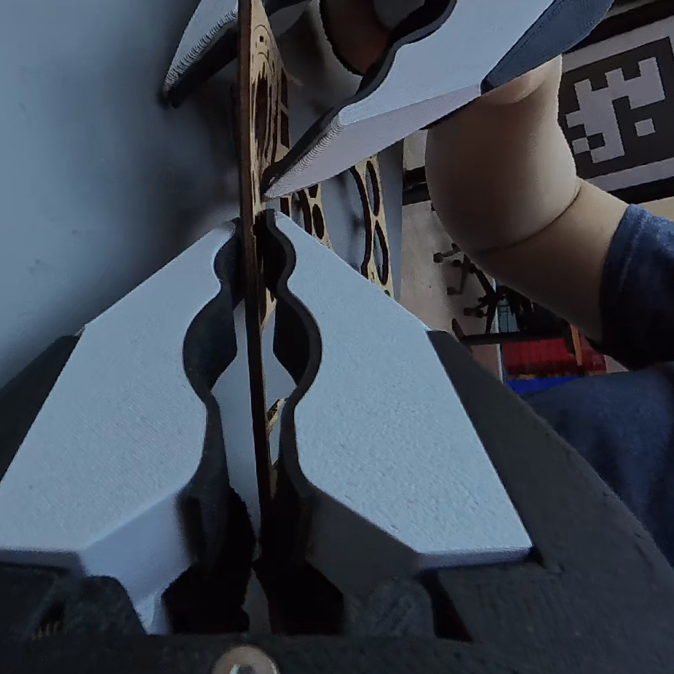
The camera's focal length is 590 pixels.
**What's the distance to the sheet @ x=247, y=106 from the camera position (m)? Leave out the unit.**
0.117

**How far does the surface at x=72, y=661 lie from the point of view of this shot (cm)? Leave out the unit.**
5.2

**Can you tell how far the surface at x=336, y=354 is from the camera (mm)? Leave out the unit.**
93

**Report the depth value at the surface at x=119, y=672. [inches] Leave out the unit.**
2.0

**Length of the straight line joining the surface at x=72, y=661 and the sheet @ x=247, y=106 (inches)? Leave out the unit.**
4.0

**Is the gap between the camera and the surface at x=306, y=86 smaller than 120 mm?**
No.

